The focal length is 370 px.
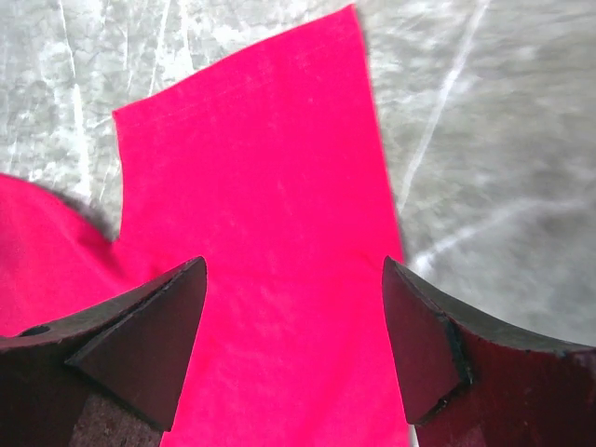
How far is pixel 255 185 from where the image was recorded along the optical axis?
0.857 ft

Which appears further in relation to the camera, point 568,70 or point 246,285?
point 246,285

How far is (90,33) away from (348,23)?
19.2cm

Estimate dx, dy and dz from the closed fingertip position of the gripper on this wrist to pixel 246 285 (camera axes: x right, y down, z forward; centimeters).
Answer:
(-3.9, 2.9, 12.5)

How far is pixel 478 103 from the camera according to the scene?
0.744 ft

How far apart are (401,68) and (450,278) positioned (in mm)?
142

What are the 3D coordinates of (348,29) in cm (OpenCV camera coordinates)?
(2.8, -12.3, 23.3)

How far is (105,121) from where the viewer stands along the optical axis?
0.279 metres

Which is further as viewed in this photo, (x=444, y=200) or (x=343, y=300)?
(x=343, y=300)

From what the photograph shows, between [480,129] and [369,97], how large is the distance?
7.3 cm

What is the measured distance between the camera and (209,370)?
11.48 inches

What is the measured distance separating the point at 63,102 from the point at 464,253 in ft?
1.046

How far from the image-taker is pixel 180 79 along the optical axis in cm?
26.2

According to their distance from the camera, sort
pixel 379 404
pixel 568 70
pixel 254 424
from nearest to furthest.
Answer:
pixel 568 70 < pixel 379 404 < pixel 254 424

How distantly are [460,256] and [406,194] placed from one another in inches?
2.17

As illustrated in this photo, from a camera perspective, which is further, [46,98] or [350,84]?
[46,98]

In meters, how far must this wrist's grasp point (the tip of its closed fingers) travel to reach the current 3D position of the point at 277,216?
0.115

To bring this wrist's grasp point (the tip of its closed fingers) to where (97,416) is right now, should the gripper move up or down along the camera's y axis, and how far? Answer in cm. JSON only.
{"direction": "down", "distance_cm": 2.1}

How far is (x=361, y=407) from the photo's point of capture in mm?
270

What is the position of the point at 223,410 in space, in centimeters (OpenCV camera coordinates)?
(-6.6, 15.3, 29.5)

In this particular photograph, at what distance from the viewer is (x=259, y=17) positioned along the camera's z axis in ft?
0.801

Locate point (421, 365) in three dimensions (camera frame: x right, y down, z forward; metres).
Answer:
(0.031, 0.038, 0.096)

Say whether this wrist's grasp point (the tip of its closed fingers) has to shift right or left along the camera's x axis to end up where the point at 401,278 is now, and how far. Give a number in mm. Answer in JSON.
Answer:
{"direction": "right", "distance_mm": 36}

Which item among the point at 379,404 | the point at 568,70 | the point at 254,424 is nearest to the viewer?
the point at 568,70

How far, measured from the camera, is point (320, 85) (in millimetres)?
242

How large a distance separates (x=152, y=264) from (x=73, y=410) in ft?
0.763

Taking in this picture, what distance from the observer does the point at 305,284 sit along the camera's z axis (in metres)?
0.265
